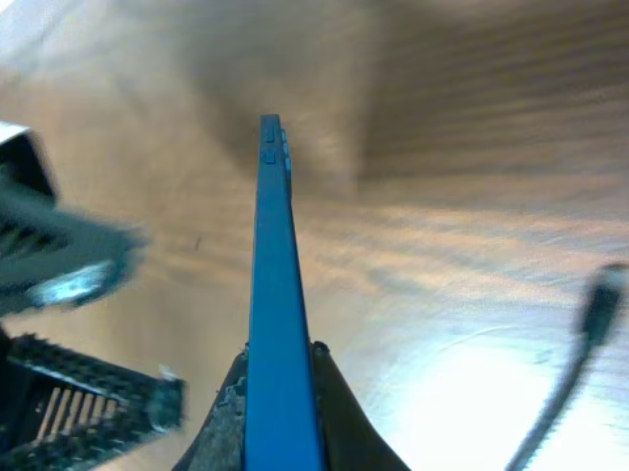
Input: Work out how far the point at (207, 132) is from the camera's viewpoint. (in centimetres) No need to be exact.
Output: ~31 centimetres
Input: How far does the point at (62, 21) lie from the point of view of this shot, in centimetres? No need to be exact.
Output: ~43 centimetres
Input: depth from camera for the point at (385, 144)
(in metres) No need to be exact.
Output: ~0.23 metres
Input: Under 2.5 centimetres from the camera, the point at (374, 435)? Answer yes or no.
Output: no
